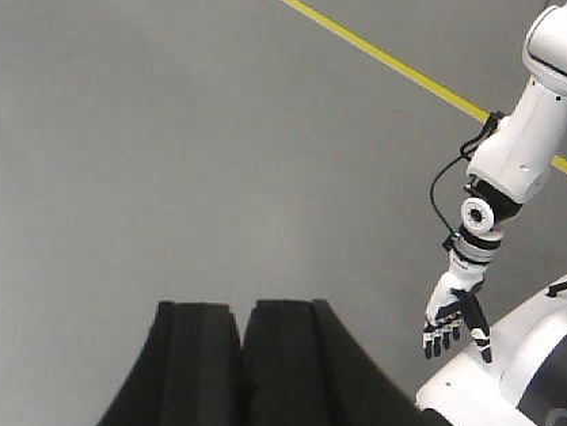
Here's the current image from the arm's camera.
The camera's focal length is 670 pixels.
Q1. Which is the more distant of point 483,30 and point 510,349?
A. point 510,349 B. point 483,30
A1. B.

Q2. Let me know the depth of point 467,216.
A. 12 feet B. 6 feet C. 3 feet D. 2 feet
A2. C.

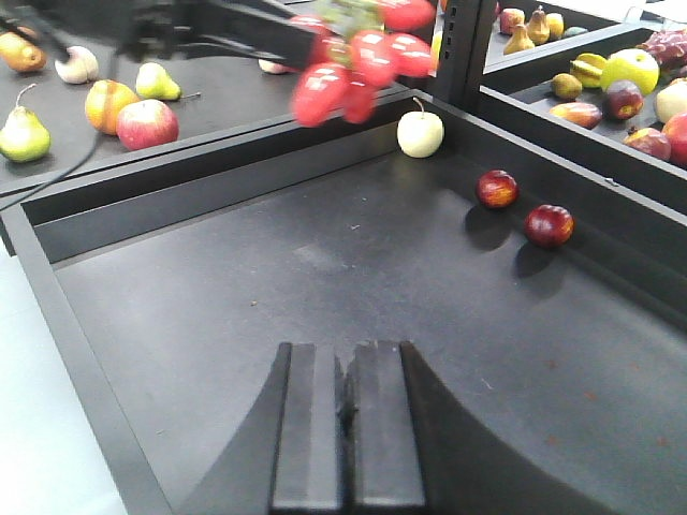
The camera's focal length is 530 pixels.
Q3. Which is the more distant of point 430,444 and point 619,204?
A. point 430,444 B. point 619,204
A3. B.

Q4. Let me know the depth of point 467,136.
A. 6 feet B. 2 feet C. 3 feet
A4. C.

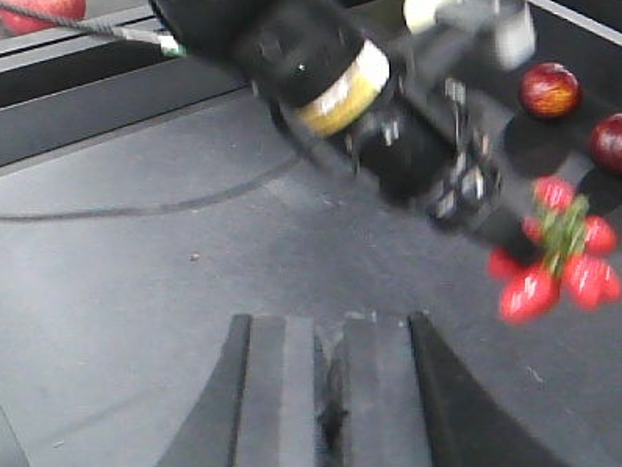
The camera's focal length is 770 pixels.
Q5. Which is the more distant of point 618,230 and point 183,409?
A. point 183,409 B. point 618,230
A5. B.

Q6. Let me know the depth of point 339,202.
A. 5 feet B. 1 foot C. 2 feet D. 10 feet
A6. C.

